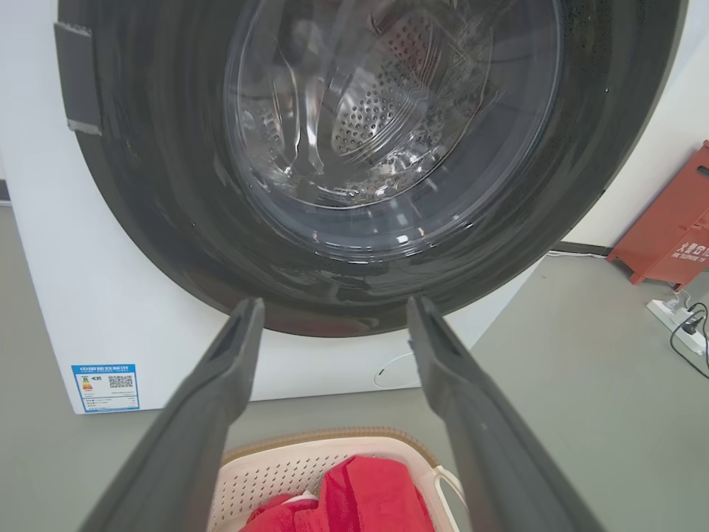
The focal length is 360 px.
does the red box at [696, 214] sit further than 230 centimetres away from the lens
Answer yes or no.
No.
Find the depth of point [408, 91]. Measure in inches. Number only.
13.2
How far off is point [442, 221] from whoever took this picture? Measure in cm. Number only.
40.6
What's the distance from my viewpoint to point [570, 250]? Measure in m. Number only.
1.249
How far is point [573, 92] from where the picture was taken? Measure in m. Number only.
0.324
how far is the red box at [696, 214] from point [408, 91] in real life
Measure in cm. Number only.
127.9
